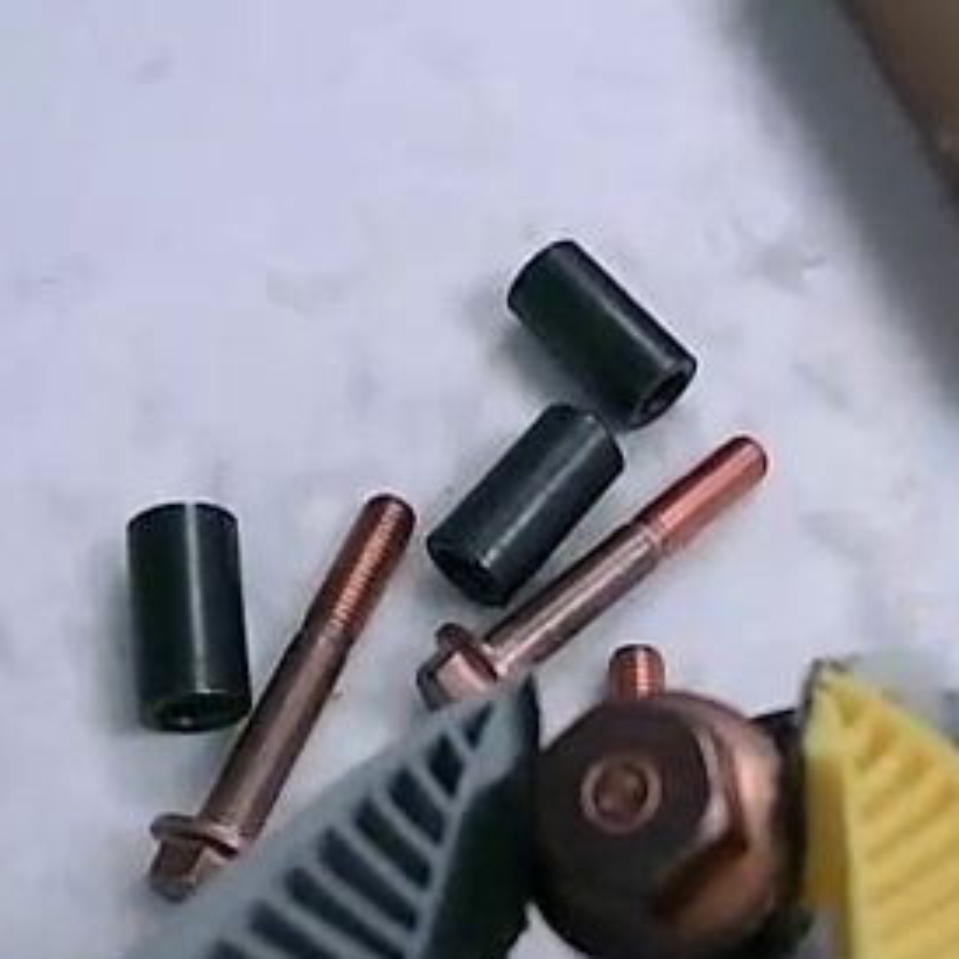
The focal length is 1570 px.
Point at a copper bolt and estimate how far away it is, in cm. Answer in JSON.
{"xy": [659, 838], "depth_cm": 11.7}
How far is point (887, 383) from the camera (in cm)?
30.0
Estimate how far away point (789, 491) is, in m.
0.287
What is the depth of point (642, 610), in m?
0.273
